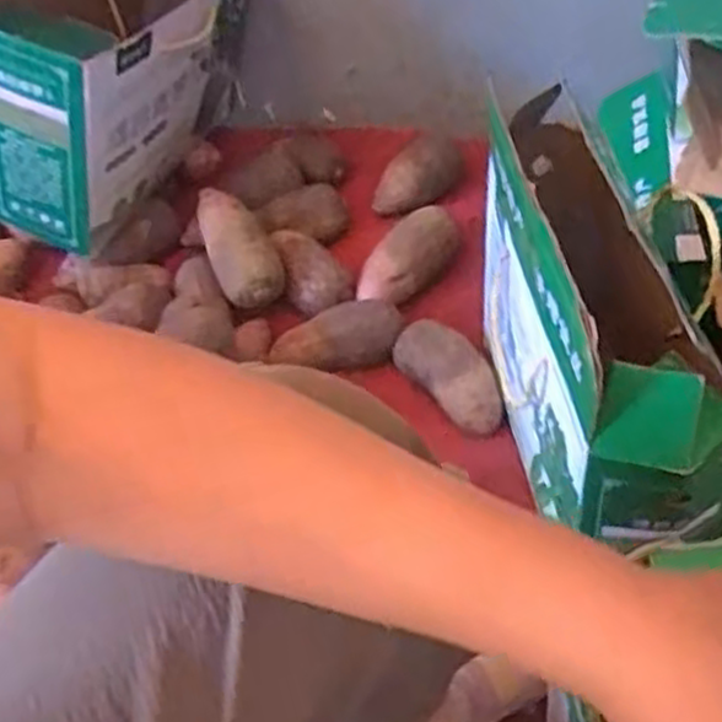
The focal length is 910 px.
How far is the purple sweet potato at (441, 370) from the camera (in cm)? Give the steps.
Endpoints: (405, 326), (502, 423)
True size ~ 14.9 cm
Apparent size = sqrt((502 - 405)**2 + (423 - 326)**2) = 137 px
Distance = focal length * true size / apparent size = 910 * 14.9 / 137 = 99.0 cm
